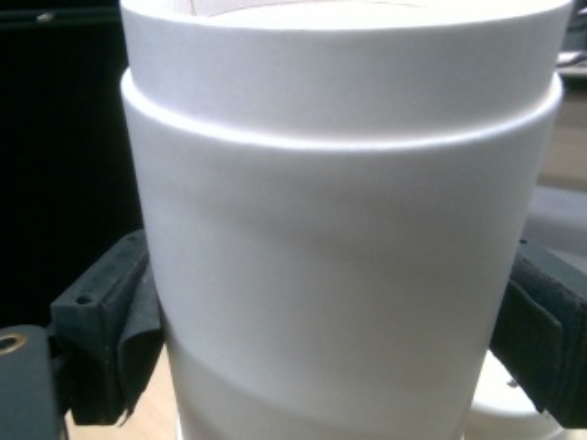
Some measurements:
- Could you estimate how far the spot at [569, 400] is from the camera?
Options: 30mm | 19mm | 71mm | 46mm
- 71mm
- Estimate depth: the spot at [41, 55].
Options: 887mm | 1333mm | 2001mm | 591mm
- 887mm
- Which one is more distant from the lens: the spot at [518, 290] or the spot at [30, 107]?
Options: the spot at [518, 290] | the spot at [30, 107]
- the spot at [30, 107]
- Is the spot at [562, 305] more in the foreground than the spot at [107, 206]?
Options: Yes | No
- Yes
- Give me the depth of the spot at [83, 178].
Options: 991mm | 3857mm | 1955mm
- 991mm
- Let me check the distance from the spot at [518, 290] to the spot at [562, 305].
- 8mm
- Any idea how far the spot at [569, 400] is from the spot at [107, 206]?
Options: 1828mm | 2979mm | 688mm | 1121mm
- 1121mm
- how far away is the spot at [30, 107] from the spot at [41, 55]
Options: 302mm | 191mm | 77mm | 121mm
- 121mm
